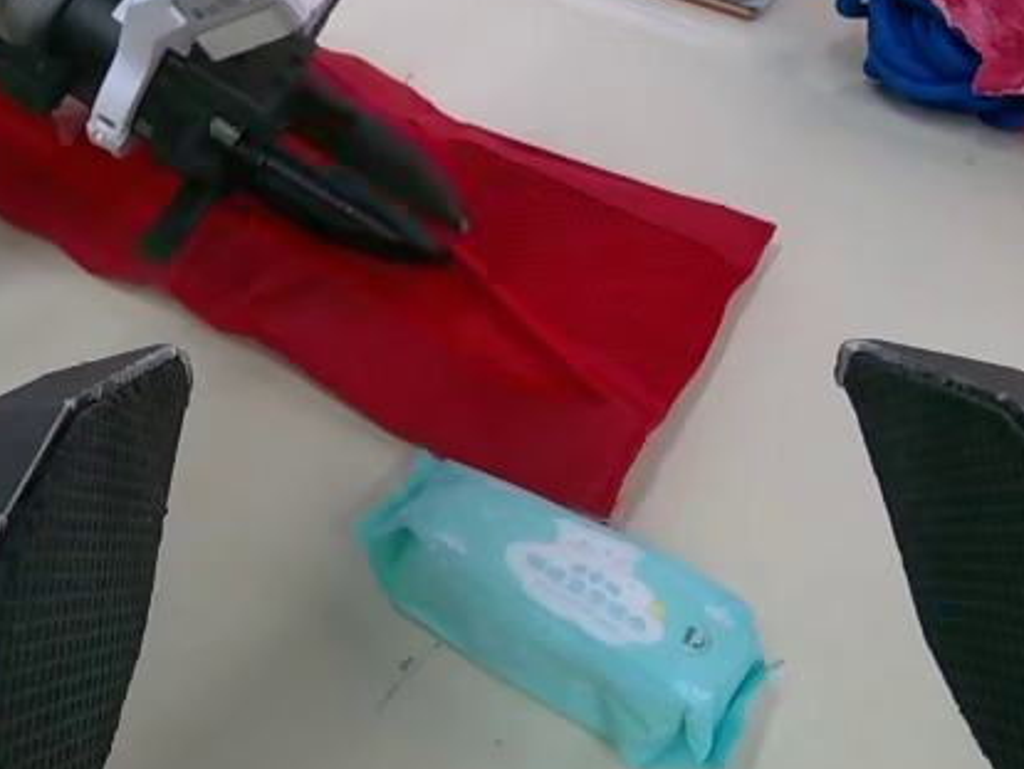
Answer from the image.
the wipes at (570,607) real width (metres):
0.045
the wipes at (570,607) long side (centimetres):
9.8
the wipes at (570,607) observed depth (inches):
8.8
